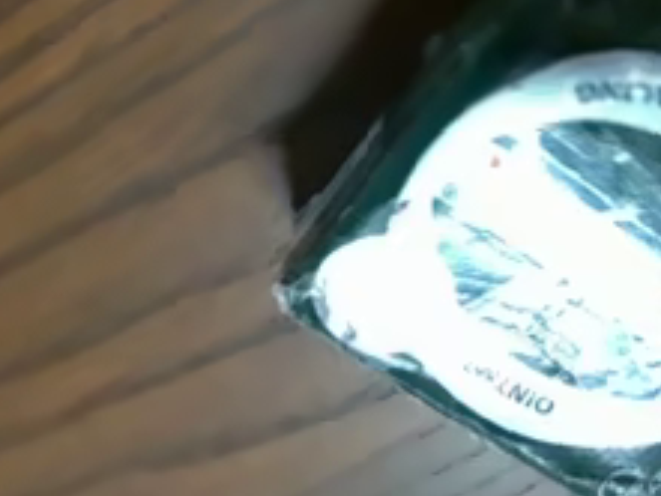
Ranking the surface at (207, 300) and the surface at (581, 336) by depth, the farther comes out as the surface at (207, 300).
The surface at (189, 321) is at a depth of 6.3in.
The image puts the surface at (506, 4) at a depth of 4.2in.
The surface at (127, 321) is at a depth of 6.3in.
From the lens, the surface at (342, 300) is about 4.9in away.
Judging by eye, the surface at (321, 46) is 5.3in from the camera.
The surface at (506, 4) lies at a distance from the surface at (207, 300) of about 2.8in.
